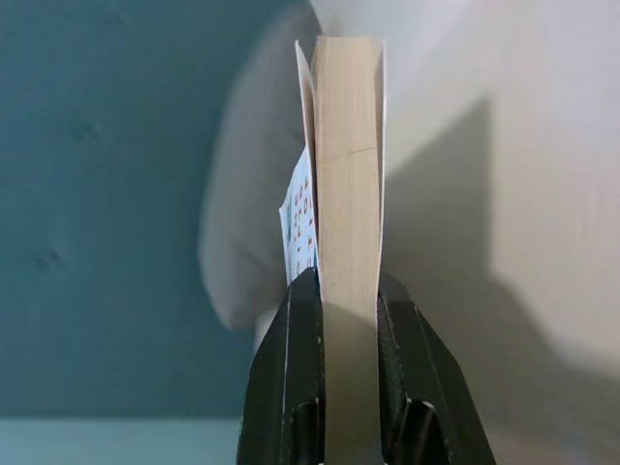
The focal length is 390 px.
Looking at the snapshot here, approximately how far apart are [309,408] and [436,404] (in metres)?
0.020

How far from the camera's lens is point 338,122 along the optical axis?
0.084m

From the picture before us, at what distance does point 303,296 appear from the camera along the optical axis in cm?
8.8

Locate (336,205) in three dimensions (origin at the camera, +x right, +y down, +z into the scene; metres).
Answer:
(0.005, -0.005, 0.082)

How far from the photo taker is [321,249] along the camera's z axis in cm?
7.9

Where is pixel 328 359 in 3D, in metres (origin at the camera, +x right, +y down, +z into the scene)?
(0.004, 0.024, 0.075)

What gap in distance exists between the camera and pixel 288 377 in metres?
0.068

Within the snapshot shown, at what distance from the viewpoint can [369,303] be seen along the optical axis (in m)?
0.078

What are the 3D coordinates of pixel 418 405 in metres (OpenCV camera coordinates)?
(0.017, 0.028, 0.064)

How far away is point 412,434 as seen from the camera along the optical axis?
0.066 metres

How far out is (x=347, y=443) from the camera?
0.073 m

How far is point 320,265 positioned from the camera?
0.079 meters

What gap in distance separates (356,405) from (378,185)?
0.140 feet

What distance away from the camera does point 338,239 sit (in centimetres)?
8.0

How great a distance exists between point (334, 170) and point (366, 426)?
0.050 m

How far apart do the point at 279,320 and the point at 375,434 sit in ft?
0.091
